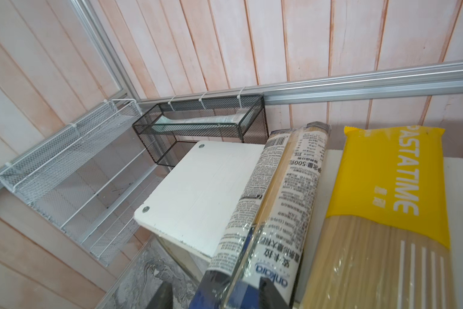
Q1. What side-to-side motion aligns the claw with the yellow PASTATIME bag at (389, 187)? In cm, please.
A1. 16.5 cm to the right

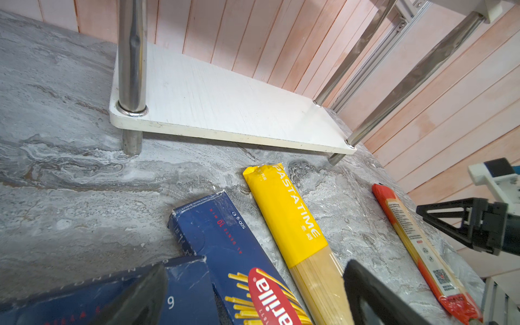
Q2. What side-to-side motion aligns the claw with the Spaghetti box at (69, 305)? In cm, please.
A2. 10.1 cm to the left

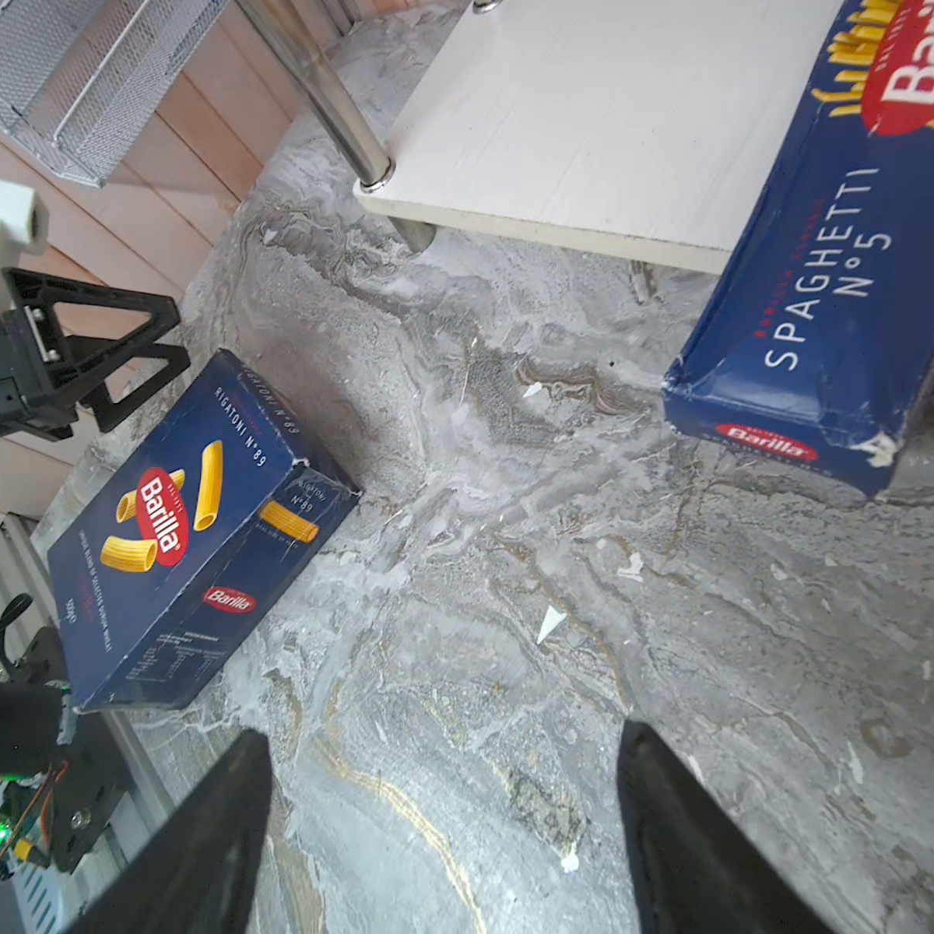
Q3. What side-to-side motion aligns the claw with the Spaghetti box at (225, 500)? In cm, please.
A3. 12.7 cm to the left

